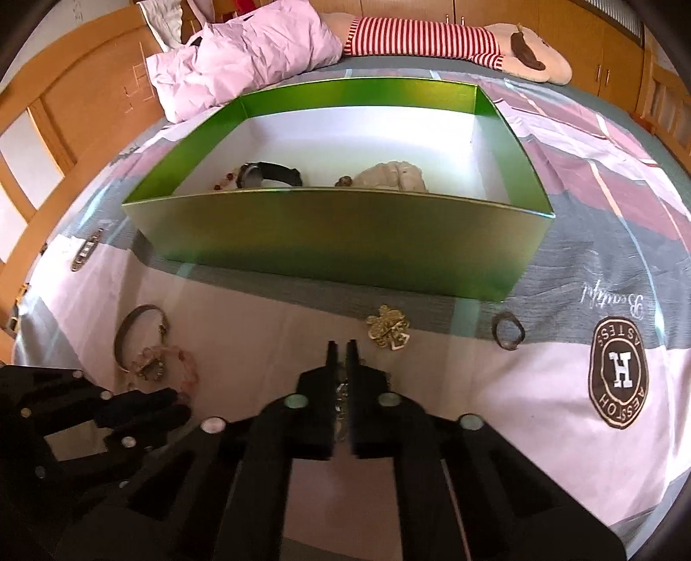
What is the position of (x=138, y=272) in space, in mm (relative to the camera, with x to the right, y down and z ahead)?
(-194, -10, 202)

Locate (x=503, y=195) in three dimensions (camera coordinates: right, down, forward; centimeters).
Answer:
(10.7, -5.7, 14.5)

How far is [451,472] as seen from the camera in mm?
60

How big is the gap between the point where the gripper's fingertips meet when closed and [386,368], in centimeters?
2.4

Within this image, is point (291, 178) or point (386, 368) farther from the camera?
point (291, 178)

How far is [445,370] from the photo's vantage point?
0.411 ft

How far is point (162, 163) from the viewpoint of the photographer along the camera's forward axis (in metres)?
0.18

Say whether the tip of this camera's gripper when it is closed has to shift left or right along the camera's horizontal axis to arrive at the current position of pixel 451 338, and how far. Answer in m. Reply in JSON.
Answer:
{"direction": "right", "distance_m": 0.059}

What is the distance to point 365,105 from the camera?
0.23m

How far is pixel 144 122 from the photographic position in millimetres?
478

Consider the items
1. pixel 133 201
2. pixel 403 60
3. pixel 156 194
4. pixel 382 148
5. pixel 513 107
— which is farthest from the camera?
pixel 403 60

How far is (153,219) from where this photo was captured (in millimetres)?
152

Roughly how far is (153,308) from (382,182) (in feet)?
0.66

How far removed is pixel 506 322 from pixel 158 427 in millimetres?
206

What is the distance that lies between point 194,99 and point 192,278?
55.7cm

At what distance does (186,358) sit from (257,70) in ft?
2.14

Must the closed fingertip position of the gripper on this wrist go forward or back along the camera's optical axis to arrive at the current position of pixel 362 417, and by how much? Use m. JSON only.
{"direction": "back", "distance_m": 0.056}

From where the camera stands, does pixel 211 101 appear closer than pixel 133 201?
No

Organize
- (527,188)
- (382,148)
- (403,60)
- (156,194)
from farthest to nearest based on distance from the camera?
(403,60), (382,148), (156,194), (527,188)

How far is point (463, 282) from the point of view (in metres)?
0.13

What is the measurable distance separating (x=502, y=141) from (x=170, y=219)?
229 millimetres

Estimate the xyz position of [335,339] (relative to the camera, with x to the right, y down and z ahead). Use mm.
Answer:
(-3, 31, 144)

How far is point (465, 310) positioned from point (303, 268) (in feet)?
0.33

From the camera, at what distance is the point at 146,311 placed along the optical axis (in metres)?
0.17

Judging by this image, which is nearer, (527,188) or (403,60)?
(527,188)

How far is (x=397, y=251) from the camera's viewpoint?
126 mm

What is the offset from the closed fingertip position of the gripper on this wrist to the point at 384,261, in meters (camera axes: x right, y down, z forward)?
(0.021, -0.047, 0.005)
